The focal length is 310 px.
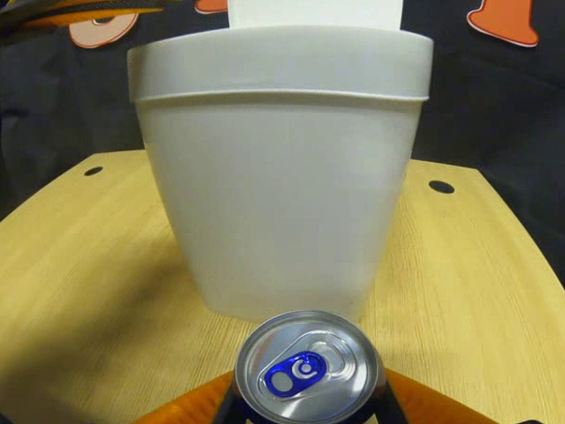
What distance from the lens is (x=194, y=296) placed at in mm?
307

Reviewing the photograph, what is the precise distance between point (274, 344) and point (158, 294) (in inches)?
9.44

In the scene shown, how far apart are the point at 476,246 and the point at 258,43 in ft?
1.335

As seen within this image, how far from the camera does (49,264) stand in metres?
0.357

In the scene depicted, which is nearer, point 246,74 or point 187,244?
point 246,74

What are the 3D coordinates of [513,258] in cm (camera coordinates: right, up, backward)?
(33.7, -6.6, -33.9)

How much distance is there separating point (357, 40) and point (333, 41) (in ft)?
0.037

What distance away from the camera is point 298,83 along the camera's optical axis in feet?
0.440

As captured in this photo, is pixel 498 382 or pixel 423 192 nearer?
pixel 498 382

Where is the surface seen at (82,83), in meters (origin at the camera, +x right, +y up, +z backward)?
(-0.548, 0.418, -0.610)

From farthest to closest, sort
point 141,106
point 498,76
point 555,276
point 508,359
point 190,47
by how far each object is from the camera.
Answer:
point 498,76
point 555,276
point 508,359
point 141,106
point 190,47

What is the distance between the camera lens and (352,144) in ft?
0.497

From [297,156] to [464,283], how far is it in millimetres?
289

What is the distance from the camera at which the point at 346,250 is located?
19.7 cm

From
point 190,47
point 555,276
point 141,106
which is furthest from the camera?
point 555,276

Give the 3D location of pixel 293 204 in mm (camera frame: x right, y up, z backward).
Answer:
(6, 5, -182)

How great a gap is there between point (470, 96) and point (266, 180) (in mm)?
536

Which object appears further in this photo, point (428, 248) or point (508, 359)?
point (428, 248)

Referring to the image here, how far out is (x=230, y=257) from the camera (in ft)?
0.733

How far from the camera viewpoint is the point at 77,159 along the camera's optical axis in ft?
2.664

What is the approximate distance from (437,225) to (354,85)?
0.359 meters

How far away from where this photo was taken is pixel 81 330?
25.4cm

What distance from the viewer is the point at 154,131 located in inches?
6.69
